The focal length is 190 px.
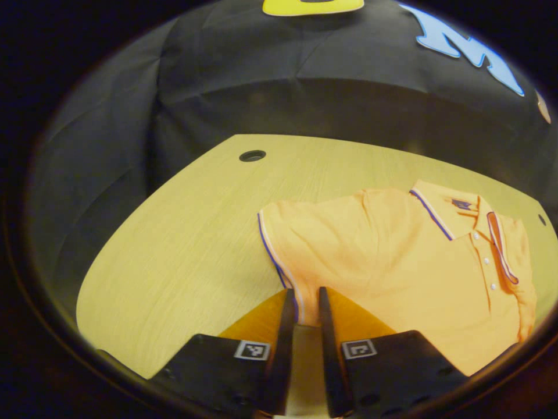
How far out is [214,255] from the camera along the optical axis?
0.253 metres

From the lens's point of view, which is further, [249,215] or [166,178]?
[166,178]

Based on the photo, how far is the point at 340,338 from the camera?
0.227 ft

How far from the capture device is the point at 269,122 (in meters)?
0.585

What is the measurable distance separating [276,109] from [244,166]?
0.939 ft

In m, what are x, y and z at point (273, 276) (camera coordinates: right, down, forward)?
(-0.009, 0.093, 0.217)

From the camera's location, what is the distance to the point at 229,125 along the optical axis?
64.8cm

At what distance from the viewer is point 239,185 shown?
0.381m

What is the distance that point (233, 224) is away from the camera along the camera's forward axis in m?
0.297

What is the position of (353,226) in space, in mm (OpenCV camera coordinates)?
(99, 26, 235)

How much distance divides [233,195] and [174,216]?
0.133 m

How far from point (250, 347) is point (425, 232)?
0.288m

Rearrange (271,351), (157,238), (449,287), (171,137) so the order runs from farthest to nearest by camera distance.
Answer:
(171,137)
(157,238)
(449,287)
(271,351)

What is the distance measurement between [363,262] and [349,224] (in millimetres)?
64

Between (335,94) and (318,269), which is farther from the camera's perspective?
(335,94)

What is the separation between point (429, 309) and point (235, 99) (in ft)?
2.639

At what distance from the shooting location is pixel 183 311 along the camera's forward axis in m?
0.186

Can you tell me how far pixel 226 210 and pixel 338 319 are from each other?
0.279 meters

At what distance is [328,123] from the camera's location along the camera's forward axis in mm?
513

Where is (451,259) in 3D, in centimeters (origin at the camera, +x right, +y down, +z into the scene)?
(24.8, 8.3, 17.3)

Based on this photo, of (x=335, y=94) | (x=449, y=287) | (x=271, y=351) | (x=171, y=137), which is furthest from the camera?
(x=171, y=137)

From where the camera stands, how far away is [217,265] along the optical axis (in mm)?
239
